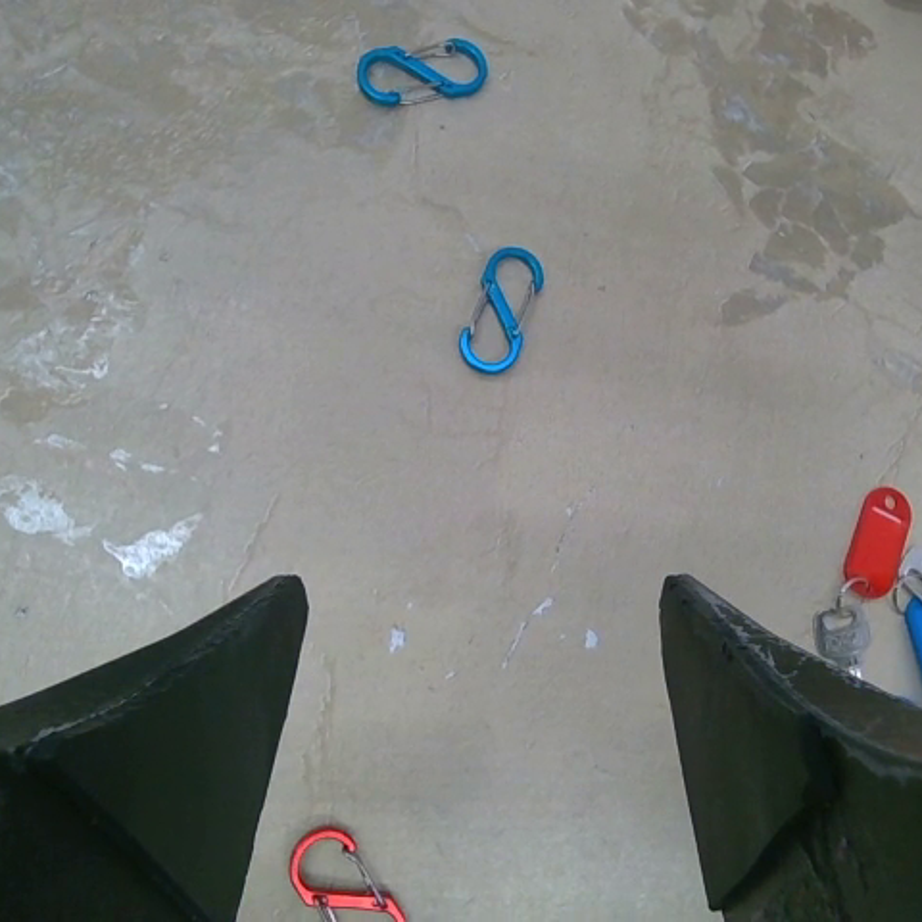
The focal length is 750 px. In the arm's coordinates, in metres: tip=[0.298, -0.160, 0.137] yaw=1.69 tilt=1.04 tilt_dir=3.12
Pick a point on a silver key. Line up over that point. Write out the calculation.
Silver key: at (844, 629)
Where the gripper would land: (415, 600)
Gap right in the image ≈ 0.173 m
Gap up in the image ≈ -0.012 m
Image right, in the arm's axes = (cos(yaw), sin(yaw)) = (cos(1.69), sin(1.69)) = (-0.119, 0.993)
Image up, in the arm's axes = (-sin(yaw), cos(yaw)) = (-0.993, -0.119)
Move = gap right × image right + gap up × image up = 0.173 × (-0.119, 0.993) + (-0.012) × (-0.993, -0.119) = (-0.009, 0.173) m
Goal = tip + move = (0.298, -0.160) + (-0.009, 0.173) = (0.289, 0.013) m
Distance to move = √((-0.009)² + 0.173²) = 0.173 m
Already lined up (within 0.02 m)? 0.173 ≥ 0.02, so no
